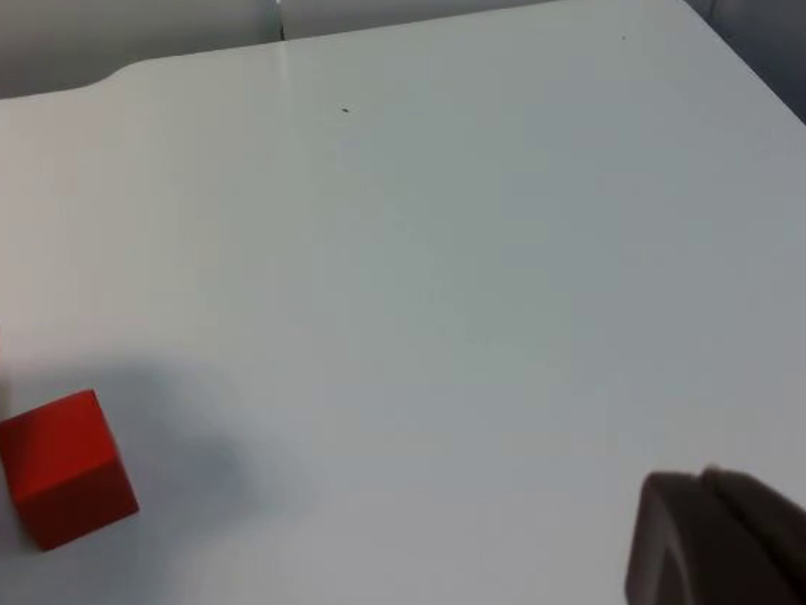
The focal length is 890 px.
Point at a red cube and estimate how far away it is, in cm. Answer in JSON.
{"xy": [63, 472], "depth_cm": 41.7}
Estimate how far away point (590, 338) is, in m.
0.526
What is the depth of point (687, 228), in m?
0.591
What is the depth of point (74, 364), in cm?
53.0
